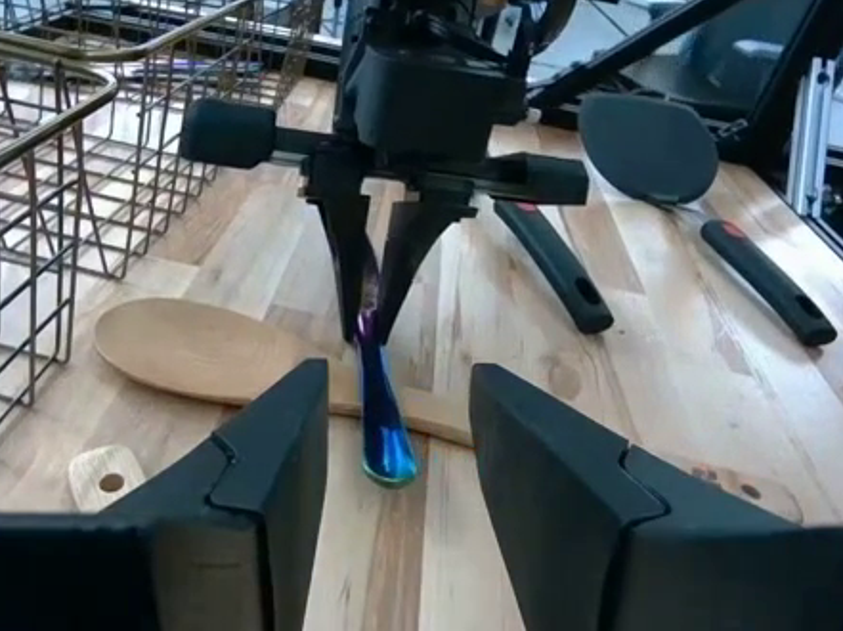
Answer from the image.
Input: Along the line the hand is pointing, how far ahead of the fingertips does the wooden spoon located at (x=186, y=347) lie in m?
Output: 0.169
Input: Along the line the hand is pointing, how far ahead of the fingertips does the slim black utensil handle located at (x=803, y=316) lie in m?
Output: 0.261
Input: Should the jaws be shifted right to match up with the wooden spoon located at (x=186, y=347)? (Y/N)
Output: N
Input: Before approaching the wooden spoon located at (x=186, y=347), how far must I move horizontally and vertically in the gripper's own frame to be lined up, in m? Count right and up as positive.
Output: (-0.086, -0.067)
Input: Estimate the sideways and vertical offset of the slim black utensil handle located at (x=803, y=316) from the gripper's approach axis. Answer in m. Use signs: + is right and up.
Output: (+0.275, -0.088)
